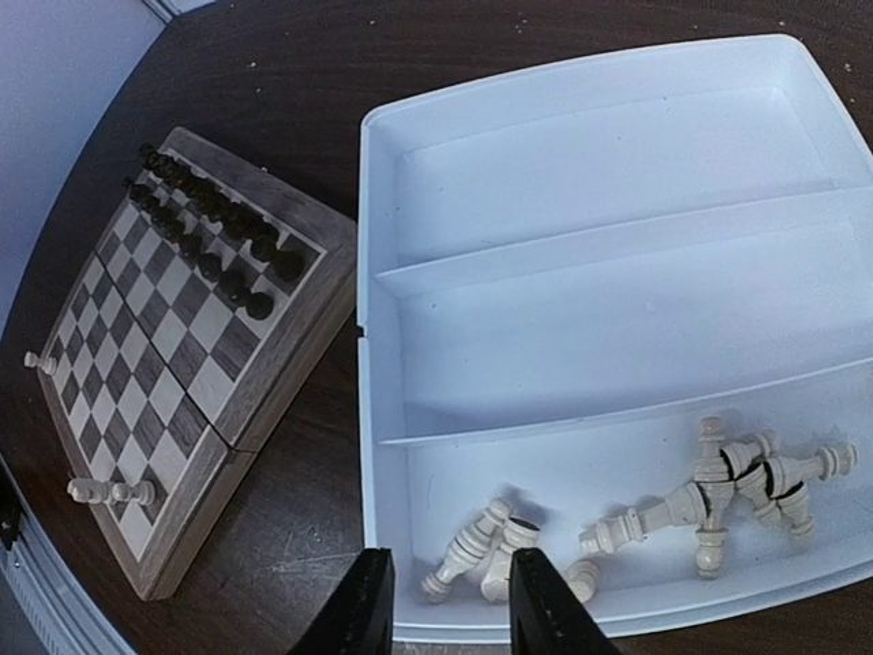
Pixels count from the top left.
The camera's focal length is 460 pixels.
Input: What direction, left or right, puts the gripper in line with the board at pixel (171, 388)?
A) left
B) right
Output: A
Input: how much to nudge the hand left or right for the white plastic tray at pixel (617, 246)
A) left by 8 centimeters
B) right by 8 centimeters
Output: B
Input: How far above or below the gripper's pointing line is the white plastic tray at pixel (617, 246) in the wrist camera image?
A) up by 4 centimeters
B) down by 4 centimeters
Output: A
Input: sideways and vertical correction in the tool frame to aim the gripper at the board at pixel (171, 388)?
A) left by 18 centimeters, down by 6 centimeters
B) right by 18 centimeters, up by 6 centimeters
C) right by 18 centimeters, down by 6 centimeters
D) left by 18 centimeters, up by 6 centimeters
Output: A
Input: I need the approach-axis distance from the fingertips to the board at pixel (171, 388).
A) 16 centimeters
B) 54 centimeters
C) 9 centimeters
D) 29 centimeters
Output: A
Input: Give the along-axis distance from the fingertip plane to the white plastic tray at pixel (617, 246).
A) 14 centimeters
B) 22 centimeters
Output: A
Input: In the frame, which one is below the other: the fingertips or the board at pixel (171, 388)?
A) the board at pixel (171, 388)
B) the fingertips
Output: B
